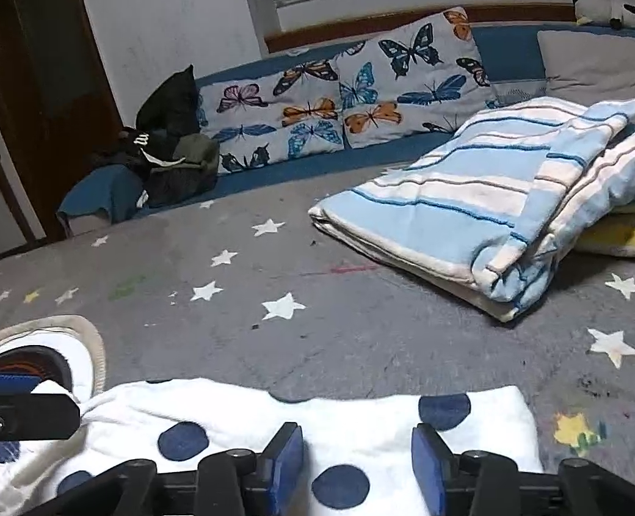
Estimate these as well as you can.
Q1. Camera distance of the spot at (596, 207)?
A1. 213mm

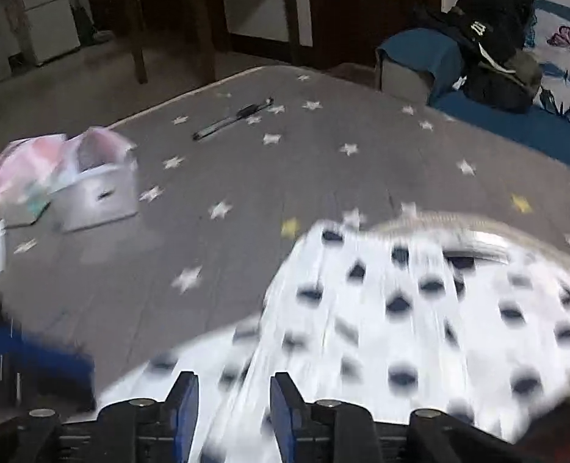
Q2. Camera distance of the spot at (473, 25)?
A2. 1412mm

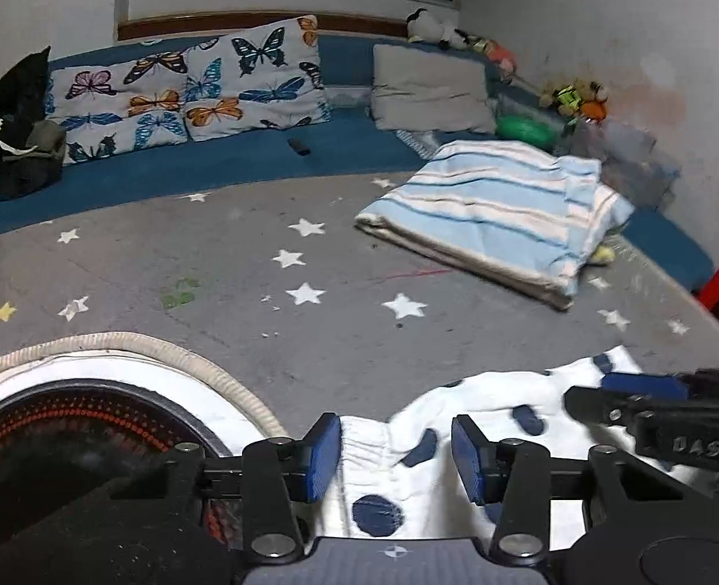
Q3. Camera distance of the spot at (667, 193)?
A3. 1400mm

